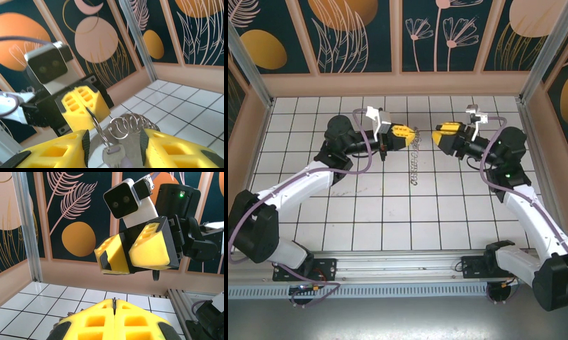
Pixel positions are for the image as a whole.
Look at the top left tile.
Looking through the camera, the spot at (161,141) is about 7.0 centimetres away.
Measured from the camera, the spot at (63,48) is 19.0 centimetres away.
The spot at (136,70) and the spot at (17,66) differ in depth, and the closer of them is the spot at (17,66).
The spot at (84,112) sits 14.6 centimetres from the camera.
